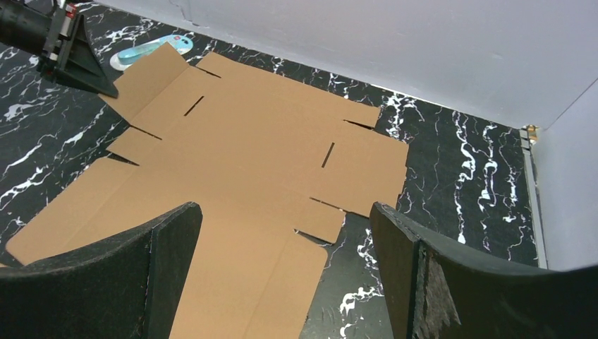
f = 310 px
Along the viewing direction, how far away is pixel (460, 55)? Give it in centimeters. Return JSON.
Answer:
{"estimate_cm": 56.0}
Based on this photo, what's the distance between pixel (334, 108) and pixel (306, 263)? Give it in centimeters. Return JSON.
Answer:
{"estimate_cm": 30.8}
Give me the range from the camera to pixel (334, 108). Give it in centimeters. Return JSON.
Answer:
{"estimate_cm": 57.9}
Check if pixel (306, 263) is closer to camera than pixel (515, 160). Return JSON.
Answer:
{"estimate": true}
